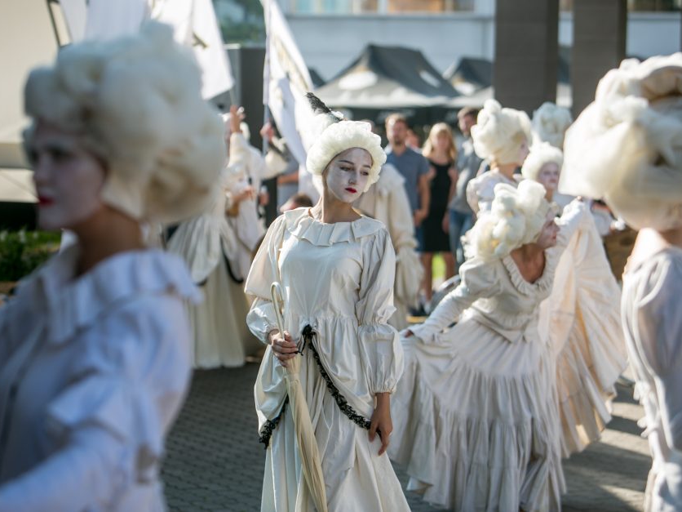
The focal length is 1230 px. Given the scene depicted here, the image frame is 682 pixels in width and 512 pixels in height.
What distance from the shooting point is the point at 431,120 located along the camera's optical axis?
2653 cm

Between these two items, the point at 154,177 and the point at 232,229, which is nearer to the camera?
the point at 154,177

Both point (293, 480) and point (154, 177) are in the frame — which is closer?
point (154, 177)

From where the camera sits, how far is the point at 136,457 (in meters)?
2.34

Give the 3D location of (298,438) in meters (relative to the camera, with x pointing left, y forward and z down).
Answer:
(0.18, 5.13, 0.76)

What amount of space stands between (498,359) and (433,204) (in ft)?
29.8

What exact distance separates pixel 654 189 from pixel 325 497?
8.30ft

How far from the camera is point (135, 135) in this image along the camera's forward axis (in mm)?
2398

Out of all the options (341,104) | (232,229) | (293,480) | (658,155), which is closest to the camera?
(658,155)

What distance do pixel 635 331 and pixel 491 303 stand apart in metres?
3.49

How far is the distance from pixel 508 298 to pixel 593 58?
13369 mm

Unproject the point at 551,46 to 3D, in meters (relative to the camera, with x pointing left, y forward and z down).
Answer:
(-2.86, 16.60, -2.84)

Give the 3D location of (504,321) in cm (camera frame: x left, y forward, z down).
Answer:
(-88, 662, 35)

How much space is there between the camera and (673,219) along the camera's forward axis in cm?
315

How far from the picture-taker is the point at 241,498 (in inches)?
281

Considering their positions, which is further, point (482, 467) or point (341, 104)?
point (341, 104)

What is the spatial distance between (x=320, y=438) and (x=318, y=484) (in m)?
0.23

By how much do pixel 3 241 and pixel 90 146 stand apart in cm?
780

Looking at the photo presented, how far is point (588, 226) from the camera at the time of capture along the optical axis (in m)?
8.38

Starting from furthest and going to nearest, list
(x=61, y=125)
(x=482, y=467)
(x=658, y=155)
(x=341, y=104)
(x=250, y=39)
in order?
(x=341, y=104) > (x=250, y=39) > (x=482, y=467) > (x=658, y=155) > (x=61, y=125)

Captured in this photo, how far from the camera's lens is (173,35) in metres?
2.62

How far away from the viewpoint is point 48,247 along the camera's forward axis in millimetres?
10328

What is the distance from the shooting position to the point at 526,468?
668 centimetres
